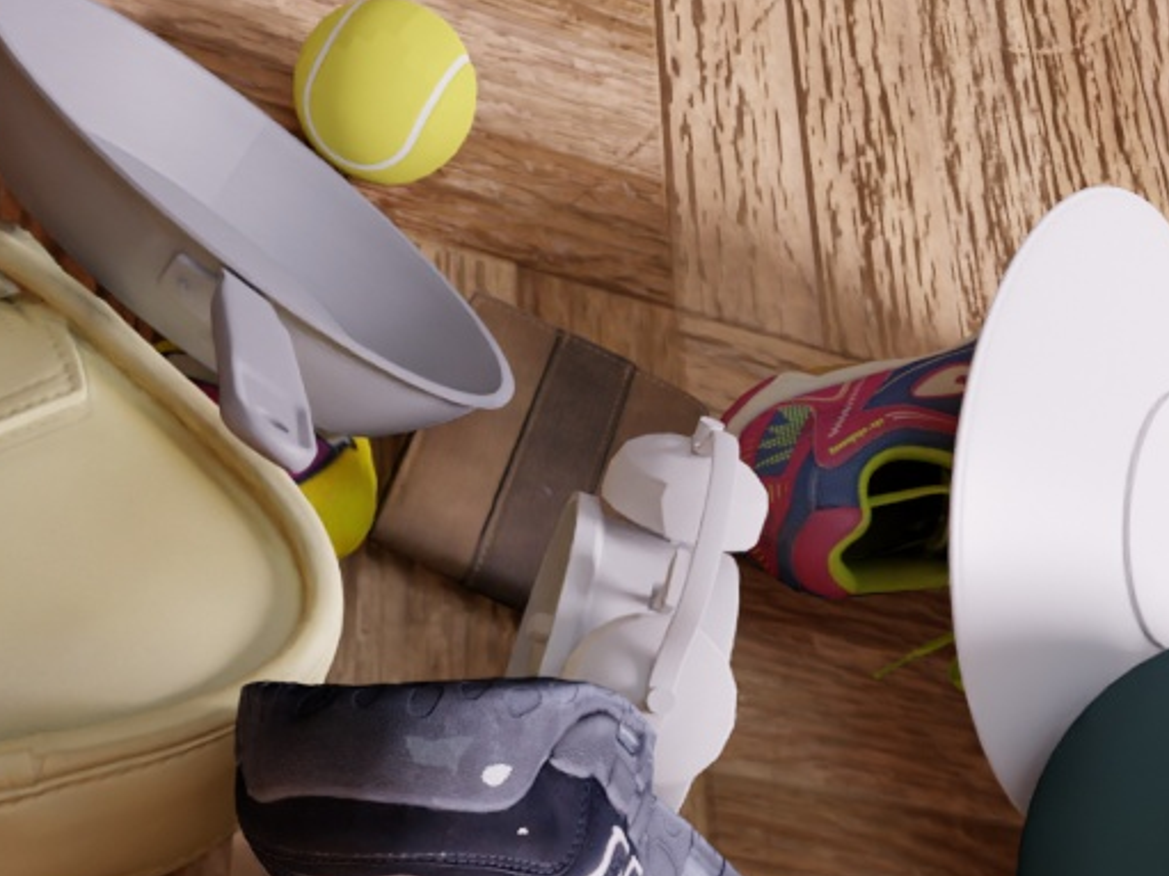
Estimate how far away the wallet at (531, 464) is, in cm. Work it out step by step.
Opposite edges: (594, 341), (477, 592)
True size ≈ 9.5 cm
Size in pixels = √((594 − 477)² + (592 − 341)²) = 277 px
Focal length ≈ 2100 px
Depth = focal length × true size ÷ size in pixels = 2100 × 9.5 ÷ 277 = 72.0 cm
